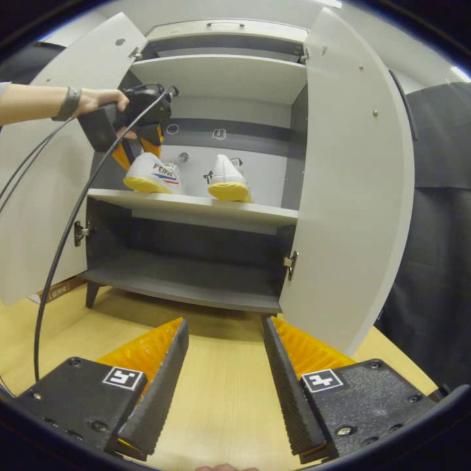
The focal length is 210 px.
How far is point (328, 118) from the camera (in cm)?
23.6
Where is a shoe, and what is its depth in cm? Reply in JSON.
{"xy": [150, 177], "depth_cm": 33.7}
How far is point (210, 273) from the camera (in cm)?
51.2
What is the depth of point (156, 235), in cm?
63.4
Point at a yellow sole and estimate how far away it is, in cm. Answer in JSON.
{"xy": [232, 191], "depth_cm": 33.6}
